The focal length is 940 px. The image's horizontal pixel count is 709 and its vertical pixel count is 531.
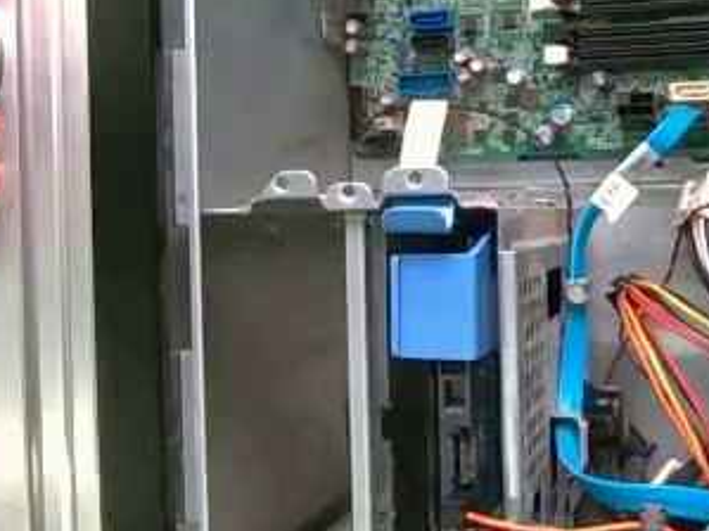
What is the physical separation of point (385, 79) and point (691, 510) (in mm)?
216

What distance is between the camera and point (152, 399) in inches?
9.79

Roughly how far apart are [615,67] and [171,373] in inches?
7.94

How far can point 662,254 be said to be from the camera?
35.5 cm

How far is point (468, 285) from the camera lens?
9.13 inches

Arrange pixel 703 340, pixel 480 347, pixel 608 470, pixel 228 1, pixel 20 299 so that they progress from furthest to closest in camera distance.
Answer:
pixel 20 299 → pixel 608 470 → pixel 228 1 → pixel 703 340 → pixel 480 347

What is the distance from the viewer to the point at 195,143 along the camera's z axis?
24.7 centimetres

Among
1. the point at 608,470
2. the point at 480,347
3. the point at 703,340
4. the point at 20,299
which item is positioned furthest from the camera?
the point at 20,299

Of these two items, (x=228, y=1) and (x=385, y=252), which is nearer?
(x=385, y=252)

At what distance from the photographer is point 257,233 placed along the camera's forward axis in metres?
0.33

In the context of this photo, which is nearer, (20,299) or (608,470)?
(608,470)

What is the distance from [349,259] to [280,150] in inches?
4.40

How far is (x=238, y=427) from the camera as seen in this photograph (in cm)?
31.3

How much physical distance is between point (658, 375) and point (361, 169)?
161 mm

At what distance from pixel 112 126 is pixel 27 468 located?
0.29 metres

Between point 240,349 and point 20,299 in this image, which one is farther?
point 20,299

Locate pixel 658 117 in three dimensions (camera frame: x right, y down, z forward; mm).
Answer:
(115, -56, 342)

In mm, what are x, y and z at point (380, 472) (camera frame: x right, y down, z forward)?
(7, 55, 252)

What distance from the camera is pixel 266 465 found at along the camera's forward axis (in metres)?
0.33

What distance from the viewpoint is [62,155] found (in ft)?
1.54

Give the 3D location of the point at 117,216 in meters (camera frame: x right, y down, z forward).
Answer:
(-0.059, -0.013, 0.249)

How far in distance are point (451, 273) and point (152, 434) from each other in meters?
0.09

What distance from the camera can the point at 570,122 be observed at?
1.160 feet
